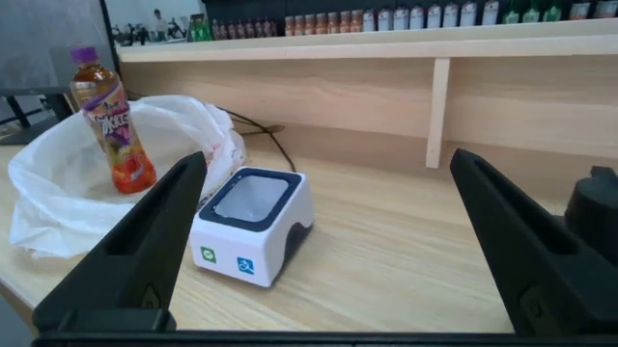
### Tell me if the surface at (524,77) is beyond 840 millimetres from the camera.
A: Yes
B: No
B

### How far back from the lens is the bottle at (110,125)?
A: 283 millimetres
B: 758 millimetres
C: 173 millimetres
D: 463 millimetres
D

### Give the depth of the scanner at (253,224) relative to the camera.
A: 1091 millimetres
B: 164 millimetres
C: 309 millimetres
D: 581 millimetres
C

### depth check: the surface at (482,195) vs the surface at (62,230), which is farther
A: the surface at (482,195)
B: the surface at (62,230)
B

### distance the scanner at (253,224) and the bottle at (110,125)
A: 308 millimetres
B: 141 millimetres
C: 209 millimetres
A

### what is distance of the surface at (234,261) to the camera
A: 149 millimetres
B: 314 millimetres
B

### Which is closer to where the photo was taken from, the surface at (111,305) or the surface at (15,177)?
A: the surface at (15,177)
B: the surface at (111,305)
B

